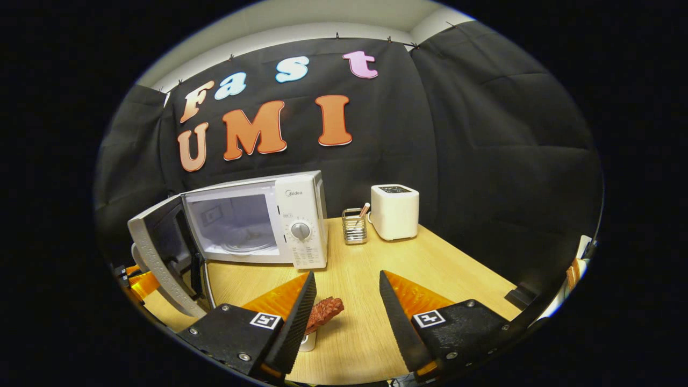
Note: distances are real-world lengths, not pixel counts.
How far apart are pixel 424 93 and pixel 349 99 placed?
0.442 meters

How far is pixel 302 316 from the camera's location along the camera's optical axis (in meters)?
0.086

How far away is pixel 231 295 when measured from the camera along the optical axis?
258 mm

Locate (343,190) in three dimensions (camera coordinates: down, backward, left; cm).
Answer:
(-3.7, -78.2, 0.9)

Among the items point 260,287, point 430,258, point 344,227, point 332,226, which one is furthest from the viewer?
point 332,226

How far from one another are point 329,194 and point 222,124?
711 millimetres

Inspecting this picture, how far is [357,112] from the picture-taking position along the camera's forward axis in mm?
705

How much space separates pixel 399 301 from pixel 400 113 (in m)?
0.876

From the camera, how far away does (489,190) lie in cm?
52.7

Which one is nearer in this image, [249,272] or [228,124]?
[249,272]

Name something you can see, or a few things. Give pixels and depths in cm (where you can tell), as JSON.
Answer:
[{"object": "small clear holder", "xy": [353, 226]}, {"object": "worktop", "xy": [430, 258], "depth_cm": 37.3}, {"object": "door", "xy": [161, 258]}, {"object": "food", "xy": [322, 312], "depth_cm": 18.8}]

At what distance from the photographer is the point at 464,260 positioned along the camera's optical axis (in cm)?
32.3

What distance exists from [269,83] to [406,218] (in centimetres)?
92.9

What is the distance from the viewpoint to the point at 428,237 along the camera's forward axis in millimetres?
481

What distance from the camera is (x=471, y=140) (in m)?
0.572

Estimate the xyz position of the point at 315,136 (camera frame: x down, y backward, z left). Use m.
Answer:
(-0.309, -0.712, 0.134)

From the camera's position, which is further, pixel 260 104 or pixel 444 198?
pixel 444 198

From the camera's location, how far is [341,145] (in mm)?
735
